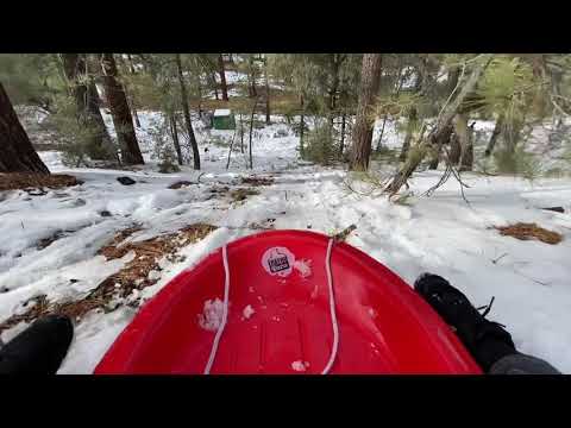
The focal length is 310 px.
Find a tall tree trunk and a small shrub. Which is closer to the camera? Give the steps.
Tall tree trunk: at (438, 128), depth ≈ 223.4 cm
Small shrub: at (77, 136), depth ≈ 482.1 cm
Depths: 223.4 < 482.1
Closer: tall tree trunk
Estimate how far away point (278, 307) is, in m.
1.59
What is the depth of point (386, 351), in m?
1.35
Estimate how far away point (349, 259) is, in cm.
149.6
